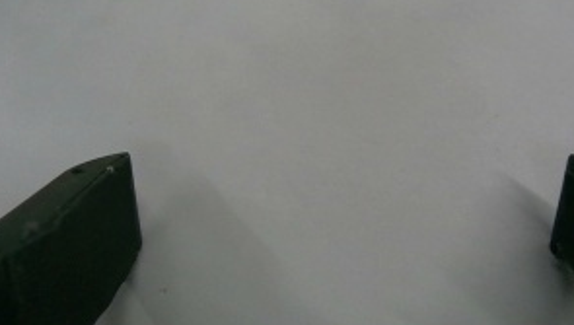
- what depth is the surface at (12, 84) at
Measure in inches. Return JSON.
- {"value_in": 4.7}
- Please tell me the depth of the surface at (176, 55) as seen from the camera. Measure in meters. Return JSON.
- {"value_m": 0.120}
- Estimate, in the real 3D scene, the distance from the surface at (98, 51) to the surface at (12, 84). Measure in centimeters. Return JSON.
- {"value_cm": 2.4}
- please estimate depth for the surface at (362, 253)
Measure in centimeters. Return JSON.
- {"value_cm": 9.6}
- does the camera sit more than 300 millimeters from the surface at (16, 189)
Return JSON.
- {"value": false}
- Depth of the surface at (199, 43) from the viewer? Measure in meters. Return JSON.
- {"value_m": 0.121}
